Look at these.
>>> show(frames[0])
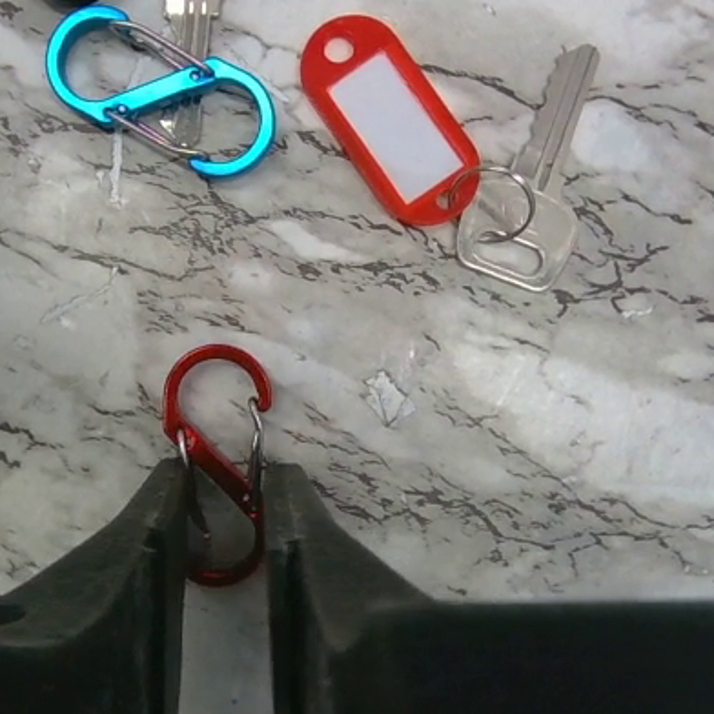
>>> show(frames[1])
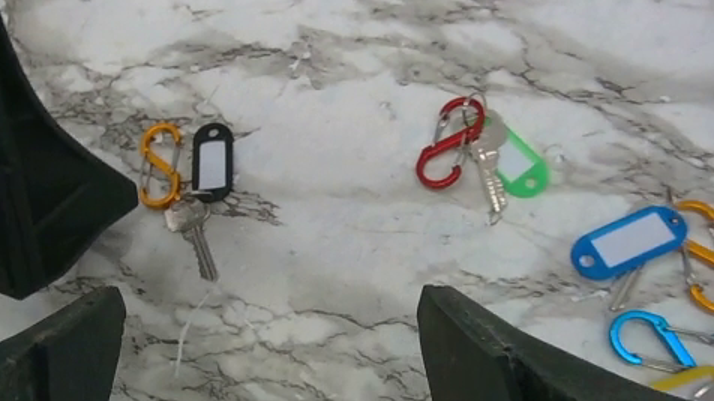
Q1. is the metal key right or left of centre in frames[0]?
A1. right

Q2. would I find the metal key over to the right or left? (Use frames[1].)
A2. left

